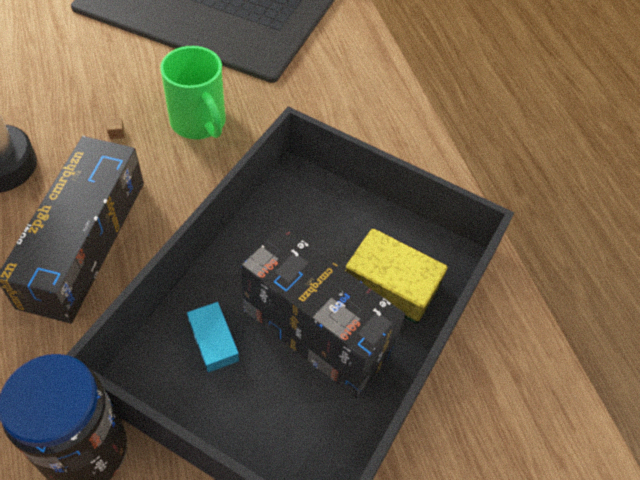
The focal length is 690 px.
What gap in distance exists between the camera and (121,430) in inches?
25.51

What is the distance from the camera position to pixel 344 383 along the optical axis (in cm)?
70.9

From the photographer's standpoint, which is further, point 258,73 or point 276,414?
point 258,73

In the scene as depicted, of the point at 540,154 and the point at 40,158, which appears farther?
the point at 540,154

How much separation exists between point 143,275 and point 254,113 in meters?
0.331

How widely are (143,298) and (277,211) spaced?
20.6 cm

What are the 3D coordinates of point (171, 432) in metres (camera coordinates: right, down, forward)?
(-0.133, 0.172, 0.617)

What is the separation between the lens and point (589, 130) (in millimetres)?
2193

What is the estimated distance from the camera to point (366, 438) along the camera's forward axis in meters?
0.693

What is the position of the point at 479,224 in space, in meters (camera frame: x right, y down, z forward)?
(0.187, -0.018, 0.808)

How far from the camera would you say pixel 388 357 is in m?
0.738

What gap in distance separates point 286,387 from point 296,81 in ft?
1.514

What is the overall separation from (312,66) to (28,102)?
39.4 centimetres

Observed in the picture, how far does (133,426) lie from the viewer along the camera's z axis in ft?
2.261

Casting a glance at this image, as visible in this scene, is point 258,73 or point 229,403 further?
point 258,73

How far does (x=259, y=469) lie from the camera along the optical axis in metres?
0.670

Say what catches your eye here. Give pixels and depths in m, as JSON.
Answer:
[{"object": "mug", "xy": [196, 99], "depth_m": 0.852}, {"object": "sponge", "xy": [397, 273], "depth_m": 0.758}]

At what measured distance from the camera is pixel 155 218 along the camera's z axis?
2.738 feet
